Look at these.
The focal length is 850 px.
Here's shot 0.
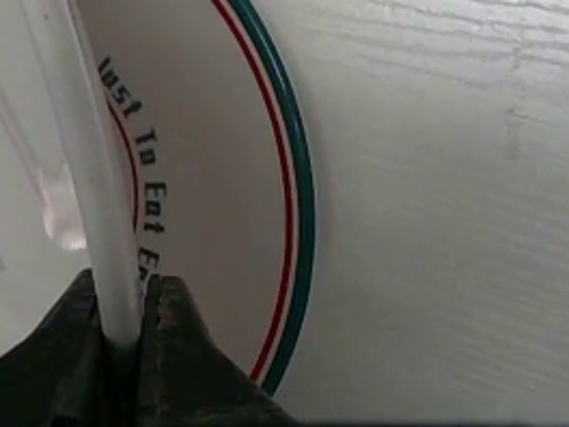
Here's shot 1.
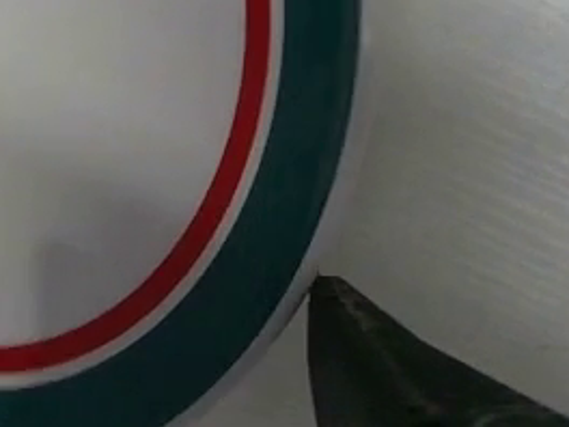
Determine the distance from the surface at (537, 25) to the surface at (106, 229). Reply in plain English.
Around 0.105 meters.
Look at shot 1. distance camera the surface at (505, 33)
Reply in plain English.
The depth is 0.181 meters.
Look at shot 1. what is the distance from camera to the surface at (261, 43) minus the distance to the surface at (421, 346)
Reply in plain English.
By about 0.072 meters.
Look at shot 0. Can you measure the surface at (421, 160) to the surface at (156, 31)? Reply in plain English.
Looks like 0.079 meters.
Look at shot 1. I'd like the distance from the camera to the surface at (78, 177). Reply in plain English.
Depth: 0.198 meters.
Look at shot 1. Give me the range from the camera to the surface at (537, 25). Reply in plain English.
It's roughly 0.179 meters from the lens.
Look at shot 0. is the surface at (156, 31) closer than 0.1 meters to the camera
nope
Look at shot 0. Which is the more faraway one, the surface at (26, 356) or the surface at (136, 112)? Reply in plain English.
The surface at (136, 112) is the farther one.
